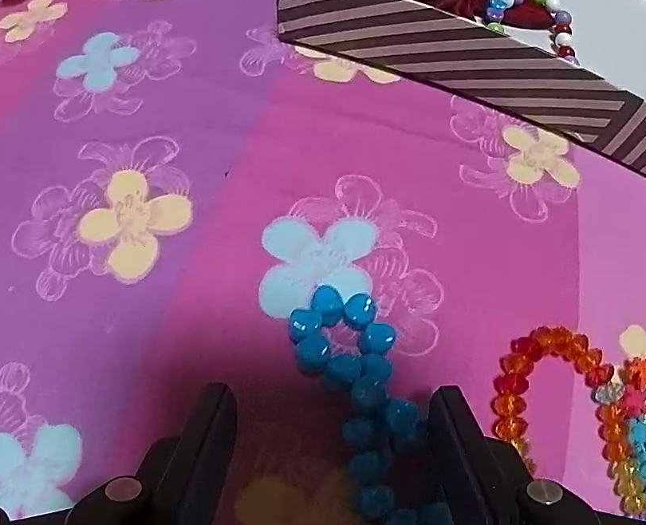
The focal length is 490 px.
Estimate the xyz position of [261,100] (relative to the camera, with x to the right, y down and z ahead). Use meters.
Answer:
(-0.024, -0.063, 0.183)

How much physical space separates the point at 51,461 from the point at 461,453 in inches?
4.26

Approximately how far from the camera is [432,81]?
19.4 cm

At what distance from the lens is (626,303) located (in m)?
0.157

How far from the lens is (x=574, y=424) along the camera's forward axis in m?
0.134

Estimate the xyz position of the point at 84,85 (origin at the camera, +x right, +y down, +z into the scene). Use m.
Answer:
(-0.100, -0.075, 0.181)

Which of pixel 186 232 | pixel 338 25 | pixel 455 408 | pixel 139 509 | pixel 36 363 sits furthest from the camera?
pixel 338 25

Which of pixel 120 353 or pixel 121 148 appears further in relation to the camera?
pixel 121 148

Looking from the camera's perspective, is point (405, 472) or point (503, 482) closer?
point (503, 482)

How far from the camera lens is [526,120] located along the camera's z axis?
0.636 ft

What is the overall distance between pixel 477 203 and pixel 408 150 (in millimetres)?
32

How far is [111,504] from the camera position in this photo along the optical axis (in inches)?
2.83

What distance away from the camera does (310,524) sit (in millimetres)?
115

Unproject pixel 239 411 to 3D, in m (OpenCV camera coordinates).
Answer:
(-0.023, 0.040, 0.128)

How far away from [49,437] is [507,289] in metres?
0.149

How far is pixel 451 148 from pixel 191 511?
15.4cm

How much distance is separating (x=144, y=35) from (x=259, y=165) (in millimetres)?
97

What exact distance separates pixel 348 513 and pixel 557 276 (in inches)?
4.17

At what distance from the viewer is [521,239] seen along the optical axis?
0.539 ft

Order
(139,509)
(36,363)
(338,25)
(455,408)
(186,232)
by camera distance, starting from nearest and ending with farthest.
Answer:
(139,509)
(455,408)
(36,363)
(186,232)
(338,25)

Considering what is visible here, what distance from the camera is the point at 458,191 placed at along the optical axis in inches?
6.75

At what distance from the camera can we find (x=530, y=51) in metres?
0.162

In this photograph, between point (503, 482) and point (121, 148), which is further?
point (121, 148)
